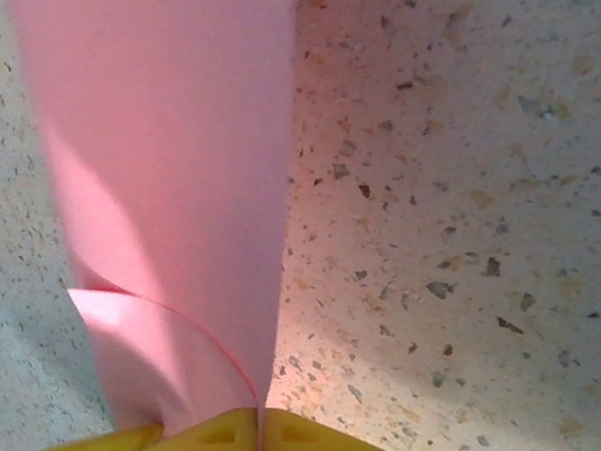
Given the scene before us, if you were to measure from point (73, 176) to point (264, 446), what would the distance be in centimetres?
9.7

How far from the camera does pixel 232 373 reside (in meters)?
0.128

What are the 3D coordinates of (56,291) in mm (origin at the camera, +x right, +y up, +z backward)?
(-82, -22, -169)

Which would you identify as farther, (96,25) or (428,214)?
(96,25)

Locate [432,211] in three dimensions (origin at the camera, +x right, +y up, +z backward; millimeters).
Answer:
(21, 2, -89)

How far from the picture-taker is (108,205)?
0.135 metres

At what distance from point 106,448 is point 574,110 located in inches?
4.97

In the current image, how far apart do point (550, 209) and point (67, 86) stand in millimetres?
111

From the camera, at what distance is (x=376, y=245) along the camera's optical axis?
0.097m

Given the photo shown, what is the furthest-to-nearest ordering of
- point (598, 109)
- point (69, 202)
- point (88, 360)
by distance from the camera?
1. point (88, 360)
2. point (69, 202)
3. point (598, 109)

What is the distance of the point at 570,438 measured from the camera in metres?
0.089

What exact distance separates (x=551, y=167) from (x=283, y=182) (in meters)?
0.047

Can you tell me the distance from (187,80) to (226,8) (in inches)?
0.68

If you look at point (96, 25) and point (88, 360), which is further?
point (88, 360)

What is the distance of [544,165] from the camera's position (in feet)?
0.255

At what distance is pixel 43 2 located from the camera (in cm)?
12.4

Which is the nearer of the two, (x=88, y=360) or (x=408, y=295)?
(x=408, y=295)

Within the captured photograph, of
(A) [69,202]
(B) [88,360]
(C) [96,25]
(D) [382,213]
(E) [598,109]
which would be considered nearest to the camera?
(E) [598,109]

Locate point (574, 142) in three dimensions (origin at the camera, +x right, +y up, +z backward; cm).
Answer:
(3.7, 1.1, -7.5)

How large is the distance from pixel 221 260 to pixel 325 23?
0.056m

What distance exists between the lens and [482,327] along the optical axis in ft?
0.298

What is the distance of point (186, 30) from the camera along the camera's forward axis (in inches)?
4.06

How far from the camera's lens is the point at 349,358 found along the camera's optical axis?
0.109 m
